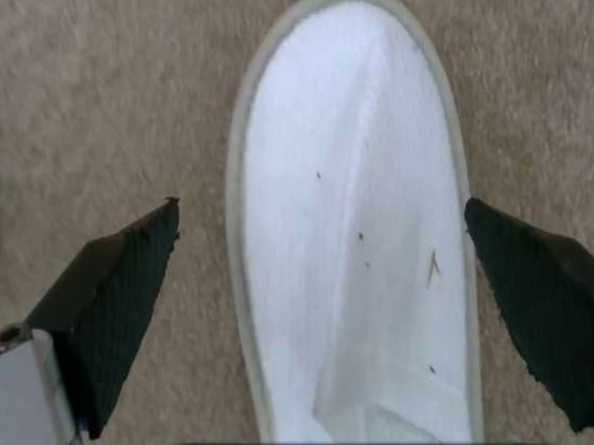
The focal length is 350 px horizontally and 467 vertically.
The distance between the camera and the point at (250, 425) comes out to 15.4 cm.
Measured in 3D, the distance from the point at (250, 425) to the point at (571, 129) is 18.3 cm.
The estimated depth of the point at (590, 147) from the camera is 16.5 cm.
The distance between the camera and the point at (515, 76) comes out to 16.7 cm.
A string stretched from the point at (73, 137) to the point at (54, 246) would measure 3.9 cm.
The real-world distance between the point at (515, 76) and the point at (590, 147) is approximately 4.3 cm.
As far as I can tell, the point at (73, 137) is 16.2 cm from the camera.
